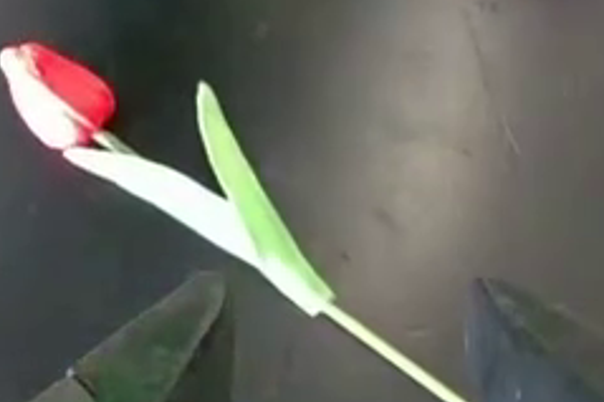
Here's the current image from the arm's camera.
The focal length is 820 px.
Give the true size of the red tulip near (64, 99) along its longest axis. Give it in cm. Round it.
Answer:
5 cm
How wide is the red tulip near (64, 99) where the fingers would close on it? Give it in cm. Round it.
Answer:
3 cm
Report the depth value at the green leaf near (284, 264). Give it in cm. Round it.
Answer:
30 cm
